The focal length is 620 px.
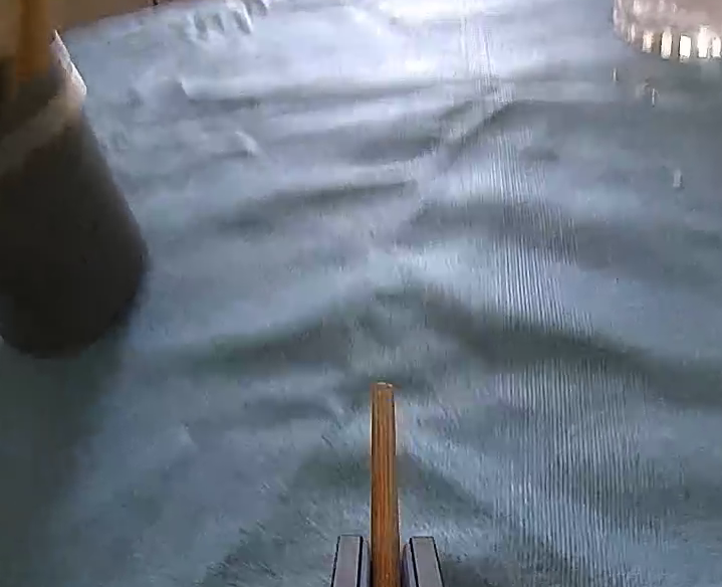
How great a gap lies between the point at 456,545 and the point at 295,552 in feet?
0.145

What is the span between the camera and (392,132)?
0.285 m

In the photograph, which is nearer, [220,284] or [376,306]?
[376,306]

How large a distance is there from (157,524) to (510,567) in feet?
0.342

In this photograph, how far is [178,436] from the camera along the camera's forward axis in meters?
0.190

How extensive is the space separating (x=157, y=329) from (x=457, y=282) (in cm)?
11.3

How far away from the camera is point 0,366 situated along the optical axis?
0.228 metres

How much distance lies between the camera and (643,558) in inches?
5.50

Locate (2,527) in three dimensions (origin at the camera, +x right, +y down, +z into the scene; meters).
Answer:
(-0.125, 0.075, 0.175)

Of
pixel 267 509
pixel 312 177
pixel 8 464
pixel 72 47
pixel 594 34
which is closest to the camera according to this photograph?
pixel 267 509

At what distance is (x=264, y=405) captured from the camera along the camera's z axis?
0.632 ft

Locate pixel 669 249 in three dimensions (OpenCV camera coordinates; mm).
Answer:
(115, -20, 212)

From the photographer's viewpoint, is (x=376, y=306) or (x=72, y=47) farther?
(x=72, y=47)

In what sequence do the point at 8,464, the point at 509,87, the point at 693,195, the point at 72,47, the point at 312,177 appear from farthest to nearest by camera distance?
the point at 72,47, the point at 509,87, the point at 312,177, the point at 693,195, the point at 8,464

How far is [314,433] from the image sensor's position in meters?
0.183

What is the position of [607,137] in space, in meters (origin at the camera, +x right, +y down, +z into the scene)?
(0.112, -0.075, 0.264)

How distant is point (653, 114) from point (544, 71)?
0.065 m

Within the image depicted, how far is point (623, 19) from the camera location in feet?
1.122

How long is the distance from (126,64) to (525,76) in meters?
0.288

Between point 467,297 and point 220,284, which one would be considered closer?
point 467,297

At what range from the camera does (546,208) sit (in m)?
0.235

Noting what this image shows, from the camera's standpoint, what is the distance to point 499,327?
0.653 ft

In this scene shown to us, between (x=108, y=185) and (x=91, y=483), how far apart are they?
4.26 inches
